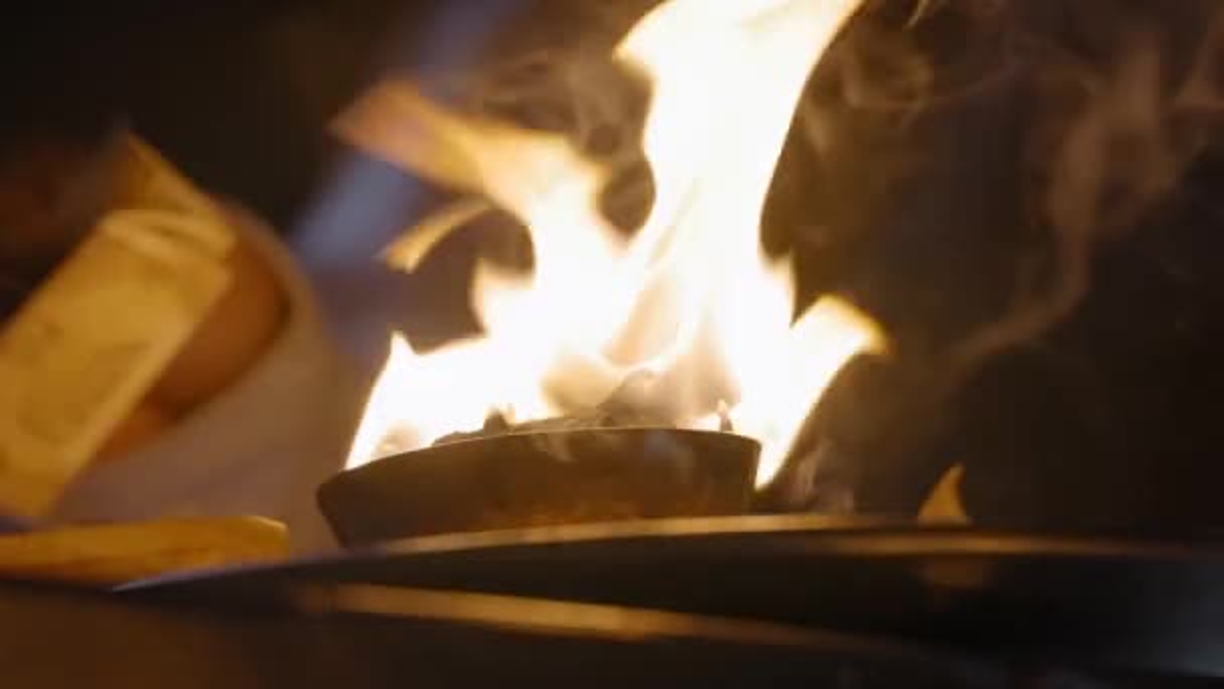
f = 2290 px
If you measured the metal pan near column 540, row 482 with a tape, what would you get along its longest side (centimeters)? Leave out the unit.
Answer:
15.0
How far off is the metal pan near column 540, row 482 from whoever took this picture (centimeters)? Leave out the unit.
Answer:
78.1
